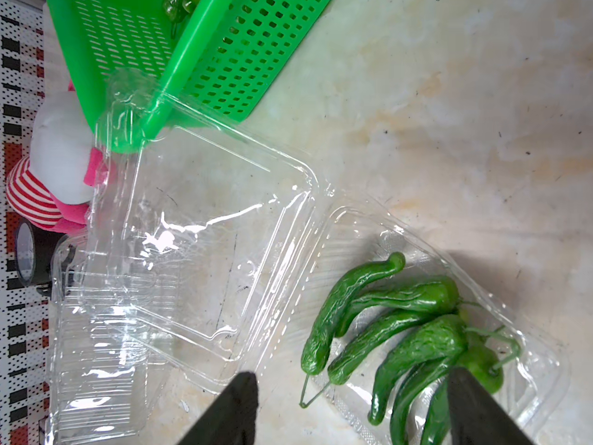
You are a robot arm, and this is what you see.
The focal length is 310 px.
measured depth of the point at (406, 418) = 0.189 metres
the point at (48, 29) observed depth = 0.651 metres
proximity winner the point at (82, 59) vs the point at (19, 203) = the point at (82, 59)
